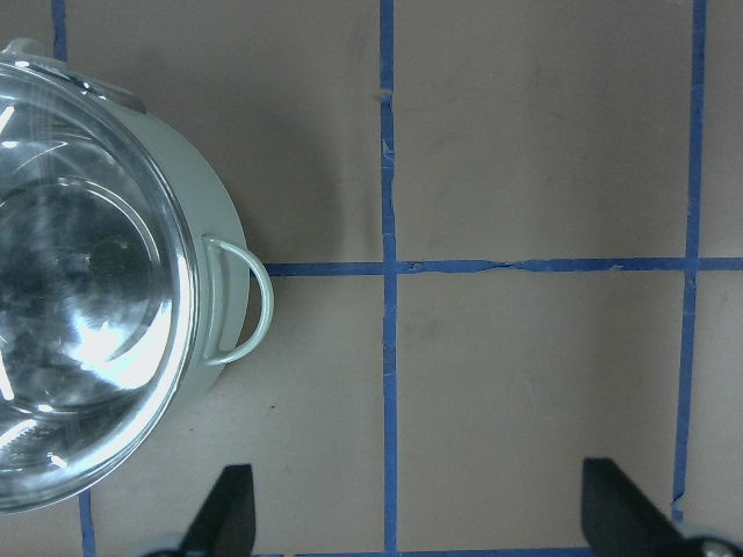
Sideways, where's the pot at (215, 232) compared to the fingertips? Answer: Left by 0.105 m.
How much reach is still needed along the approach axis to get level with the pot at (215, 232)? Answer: 0.163 m.
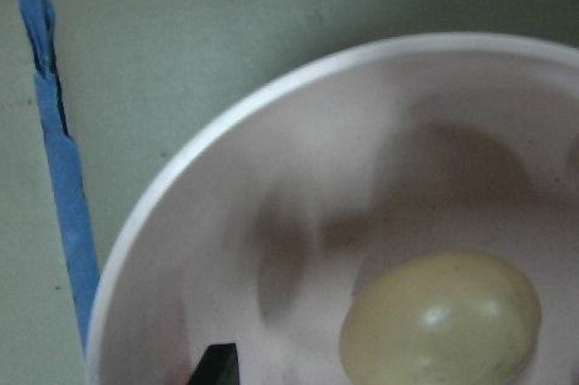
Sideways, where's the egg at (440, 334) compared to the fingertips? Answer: Right by 0.008 m.
